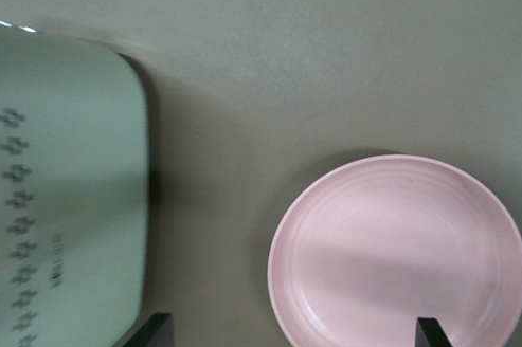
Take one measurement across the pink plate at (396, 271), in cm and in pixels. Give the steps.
Actual span ≈ 20.1 cm
Opposite edges: (280, 324), (513, 221)
Apparent span = √((513 − 280)² + (324 − 221)²) = 255 px
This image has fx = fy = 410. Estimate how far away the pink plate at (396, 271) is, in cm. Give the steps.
Distance = focal length × actual span ÷ apparent span = 410 × 20.1 ÷ 255 = 32.3 cm
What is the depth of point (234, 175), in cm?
33.7
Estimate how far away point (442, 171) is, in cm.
31.3
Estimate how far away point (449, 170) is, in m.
0.31
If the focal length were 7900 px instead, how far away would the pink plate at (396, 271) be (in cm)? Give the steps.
Distance = focal length × actual span ÷ apparent span = 7900 × 20.1 ÷ 255 = 622.7 cm
